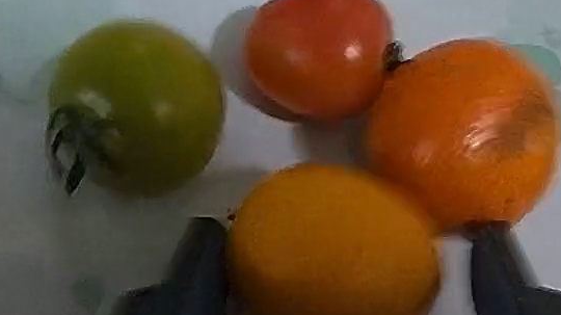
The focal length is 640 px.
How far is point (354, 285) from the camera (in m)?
0.10
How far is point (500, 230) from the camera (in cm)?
11.3
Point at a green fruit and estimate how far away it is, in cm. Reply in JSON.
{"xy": [133, 94], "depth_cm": 11.3}
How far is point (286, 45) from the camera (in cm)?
13.5
